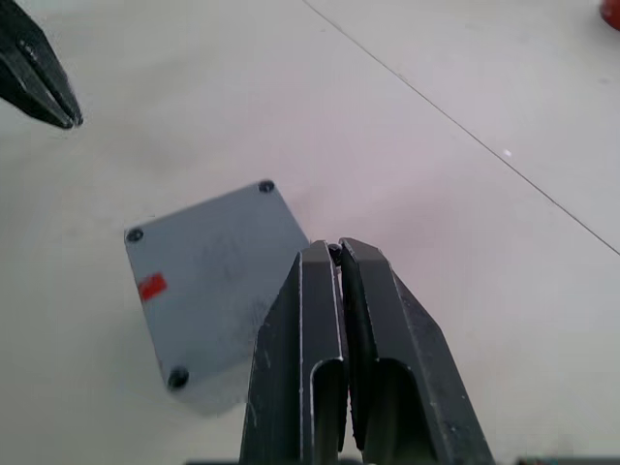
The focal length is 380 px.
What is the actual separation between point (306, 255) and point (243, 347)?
62mm

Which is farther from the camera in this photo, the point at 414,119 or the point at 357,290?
the point at 414,119

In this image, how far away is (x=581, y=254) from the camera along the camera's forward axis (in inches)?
8.07

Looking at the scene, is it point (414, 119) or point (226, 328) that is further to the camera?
point (414, 119)

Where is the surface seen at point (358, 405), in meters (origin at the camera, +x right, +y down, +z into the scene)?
(0.008, 0.030, 0.064)

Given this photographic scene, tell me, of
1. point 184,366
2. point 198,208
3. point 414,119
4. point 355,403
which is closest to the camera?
point 355,403

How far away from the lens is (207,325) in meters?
0.134

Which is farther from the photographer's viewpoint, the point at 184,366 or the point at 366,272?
the point at 184,366

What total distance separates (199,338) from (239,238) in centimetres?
4.3

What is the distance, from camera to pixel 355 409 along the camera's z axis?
65 millimetres

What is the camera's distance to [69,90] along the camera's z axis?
0.511 ft

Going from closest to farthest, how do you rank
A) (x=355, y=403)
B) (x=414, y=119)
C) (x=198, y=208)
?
(x=355, y=403), (x=198, y=208), (x=414, y=119)

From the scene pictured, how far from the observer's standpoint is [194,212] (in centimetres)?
16.4

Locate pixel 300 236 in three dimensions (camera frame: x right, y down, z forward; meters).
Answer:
(-0.004, 0.003, 0.155)

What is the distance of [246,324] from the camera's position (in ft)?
0.438

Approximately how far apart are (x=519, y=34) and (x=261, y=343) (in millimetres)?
389

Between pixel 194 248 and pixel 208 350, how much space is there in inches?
1.69

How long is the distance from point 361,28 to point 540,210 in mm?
234

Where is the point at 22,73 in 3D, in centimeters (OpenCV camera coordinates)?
(-11.4, -6.2, 14.9)

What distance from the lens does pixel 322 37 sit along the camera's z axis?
1.117 ft

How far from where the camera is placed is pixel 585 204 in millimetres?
223

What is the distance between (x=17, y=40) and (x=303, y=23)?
260mm

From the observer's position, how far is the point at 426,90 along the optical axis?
294mm
